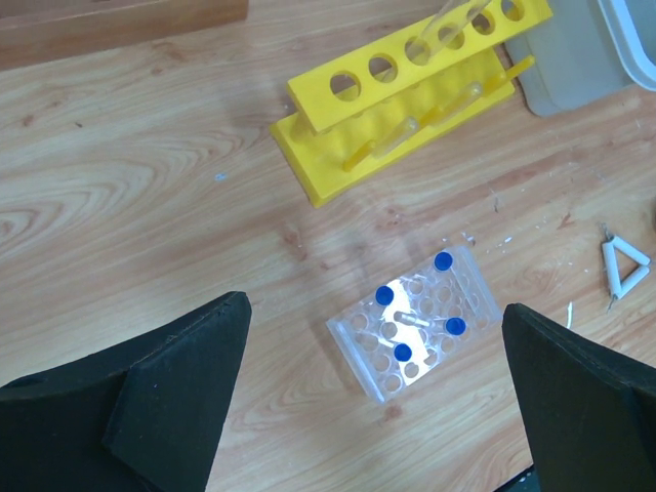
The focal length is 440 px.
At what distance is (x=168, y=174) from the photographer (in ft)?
1.18

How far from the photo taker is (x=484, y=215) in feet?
1.37

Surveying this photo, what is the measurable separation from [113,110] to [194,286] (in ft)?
0.48

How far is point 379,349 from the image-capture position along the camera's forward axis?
13.80 inches

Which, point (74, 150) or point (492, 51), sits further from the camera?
point (492, 51)

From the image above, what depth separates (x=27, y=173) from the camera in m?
0.34

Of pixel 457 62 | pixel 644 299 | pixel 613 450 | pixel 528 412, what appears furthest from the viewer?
pixel 644 299

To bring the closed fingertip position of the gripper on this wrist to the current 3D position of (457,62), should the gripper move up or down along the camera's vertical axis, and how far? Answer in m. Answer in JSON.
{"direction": "up", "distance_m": 0.157}

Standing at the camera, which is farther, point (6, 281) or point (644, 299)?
point (644, 299)

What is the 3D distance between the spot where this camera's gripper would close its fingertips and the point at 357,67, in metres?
0.21

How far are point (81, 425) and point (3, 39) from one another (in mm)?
335

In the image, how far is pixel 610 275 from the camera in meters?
0.43

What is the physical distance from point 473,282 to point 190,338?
0.989 feet

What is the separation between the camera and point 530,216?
428mm

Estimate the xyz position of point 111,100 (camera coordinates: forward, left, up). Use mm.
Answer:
(354, 163, 110)

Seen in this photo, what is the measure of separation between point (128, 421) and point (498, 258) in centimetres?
39.0

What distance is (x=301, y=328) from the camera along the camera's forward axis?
1.218ft

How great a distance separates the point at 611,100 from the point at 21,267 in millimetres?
578

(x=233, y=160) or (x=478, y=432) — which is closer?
(x=233, y=160)

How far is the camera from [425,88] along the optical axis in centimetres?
39.8

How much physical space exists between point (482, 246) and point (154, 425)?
0.37m

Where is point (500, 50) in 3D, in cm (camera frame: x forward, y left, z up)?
(43.0, -17.4, 19.7)

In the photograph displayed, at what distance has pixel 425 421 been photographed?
1.271 feet

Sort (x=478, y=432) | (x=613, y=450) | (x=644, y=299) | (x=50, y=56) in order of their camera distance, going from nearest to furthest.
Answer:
(x=613, y=450), (x=50, y=56), (x=478, y=432), (x=644, y=299)

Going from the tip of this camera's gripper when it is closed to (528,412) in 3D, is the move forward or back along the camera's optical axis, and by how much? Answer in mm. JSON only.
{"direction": "back", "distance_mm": 31}

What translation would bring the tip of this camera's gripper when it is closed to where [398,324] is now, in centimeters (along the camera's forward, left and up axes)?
(21.4, -4.3, -4.5)

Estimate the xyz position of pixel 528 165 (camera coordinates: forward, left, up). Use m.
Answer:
(0.432, -0.205, 0.082)
